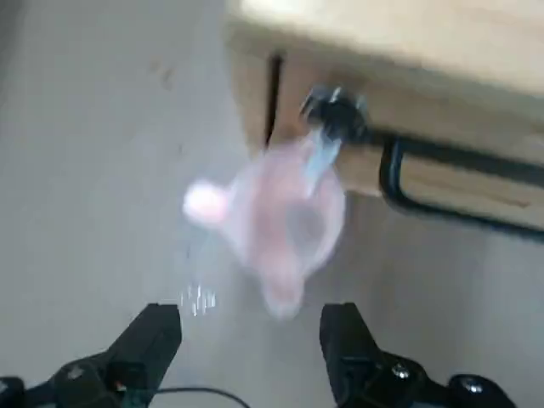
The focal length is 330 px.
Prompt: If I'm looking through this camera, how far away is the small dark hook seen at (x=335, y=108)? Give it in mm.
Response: The range from the camera to the small dark hook seen at (x=335, y=108) is 124 mm.

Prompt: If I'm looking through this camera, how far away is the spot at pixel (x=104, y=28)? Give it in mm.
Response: The range from the camera to the spot at pixel (x=104, y=28) is 403 mm.

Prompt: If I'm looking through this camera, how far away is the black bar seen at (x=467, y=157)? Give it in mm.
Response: The range from the camera to the black bar seen at (x=467, y=157) is 159 mm.

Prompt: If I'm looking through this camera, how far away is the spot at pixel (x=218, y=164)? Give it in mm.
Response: The range from the camera to the spot at pixel (x=218, y=164) is 407 mm.

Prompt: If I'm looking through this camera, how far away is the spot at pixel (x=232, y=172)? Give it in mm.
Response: The range from the camera to the spot at pixel (x=232, y=172) is 408 mm.

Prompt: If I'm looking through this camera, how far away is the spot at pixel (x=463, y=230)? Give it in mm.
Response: The range from the camera to the spot at pixel (x=463, y=230) is 418 mm.

